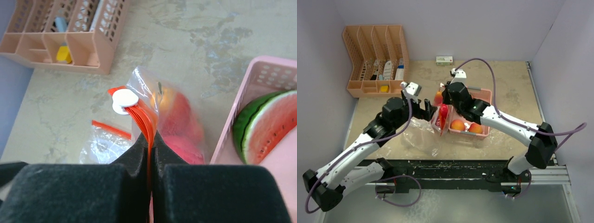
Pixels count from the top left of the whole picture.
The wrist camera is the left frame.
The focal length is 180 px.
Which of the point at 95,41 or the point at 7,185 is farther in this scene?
the point at 95,41

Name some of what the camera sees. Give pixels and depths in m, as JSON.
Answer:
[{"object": "orange zipper", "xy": [147, 121], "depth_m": 0.111}, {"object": "watermelon slice", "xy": [267, 125], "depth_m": 0.277}]

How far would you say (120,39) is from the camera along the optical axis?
480 mm

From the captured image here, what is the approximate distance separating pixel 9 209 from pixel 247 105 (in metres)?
0.347

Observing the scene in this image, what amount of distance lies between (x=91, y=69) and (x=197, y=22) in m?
0.273

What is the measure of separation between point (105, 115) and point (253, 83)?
0.323m

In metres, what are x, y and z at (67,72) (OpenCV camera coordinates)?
(-0.239, -0.119, 0.518)

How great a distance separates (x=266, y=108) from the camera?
0.268m

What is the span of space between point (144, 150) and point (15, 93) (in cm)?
64.3

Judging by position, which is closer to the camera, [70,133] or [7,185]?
[7,185]

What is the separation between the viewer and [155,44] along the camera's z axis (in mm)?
440

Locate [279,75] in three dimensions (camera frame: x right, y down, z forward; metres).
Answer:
(0.199, -0.060, 0.280)

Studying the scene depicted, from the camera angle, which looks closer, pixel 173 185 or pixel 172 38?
pixel 173 185

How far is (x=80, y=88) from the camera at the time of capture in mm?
487

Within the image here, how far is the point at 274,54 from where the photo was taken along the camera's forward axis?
34.3 centimetres

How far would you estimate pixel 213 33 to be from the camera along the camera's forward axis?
0.396 meters

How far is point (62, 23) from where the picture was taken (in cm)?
47.6

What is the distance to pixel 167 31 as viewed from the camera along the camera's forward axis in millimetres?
437
